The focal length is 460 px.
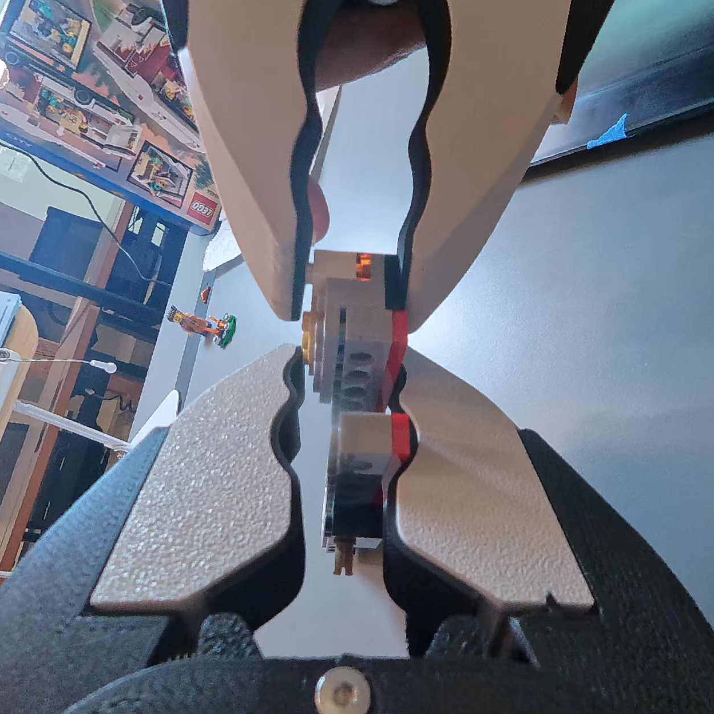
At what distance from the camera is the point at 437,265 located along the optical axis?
0.329ft

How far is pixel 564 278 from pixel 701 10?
0.297 ft

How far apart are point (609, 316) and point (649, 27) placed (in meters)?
0.104

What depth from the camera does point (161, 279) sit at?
2218 millimetres

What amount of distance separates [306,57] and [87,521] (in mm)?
95

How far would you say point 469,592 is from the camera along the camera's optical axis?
0.063 metres

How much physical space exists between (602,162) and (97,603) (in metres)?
0.206

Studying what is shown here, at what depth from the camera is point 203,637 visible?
0.056 metres

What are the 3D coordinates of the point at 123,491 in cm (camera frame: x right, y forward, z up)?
(-4.0, 7.7, -2.4)

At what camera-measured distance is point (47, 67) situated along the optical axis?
0.495 m

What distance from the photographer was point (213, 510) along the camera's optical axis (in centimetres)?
7.4

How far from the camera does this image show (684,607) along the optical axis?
2.45 inches

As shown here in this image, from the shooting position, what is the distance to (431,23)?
3.82 inches

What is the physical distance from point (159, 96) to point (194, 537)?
623mm

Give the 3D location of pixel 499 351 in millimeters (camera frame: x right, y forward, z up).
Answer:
(56, 187, 1)

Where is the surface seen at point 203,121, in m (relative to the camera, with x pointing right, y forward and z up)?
(-0.031, 0.094, 0.046)

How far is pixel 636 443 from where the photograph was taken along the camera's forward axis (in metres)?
0.137

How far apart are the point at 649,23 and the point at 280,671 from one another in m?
0.223
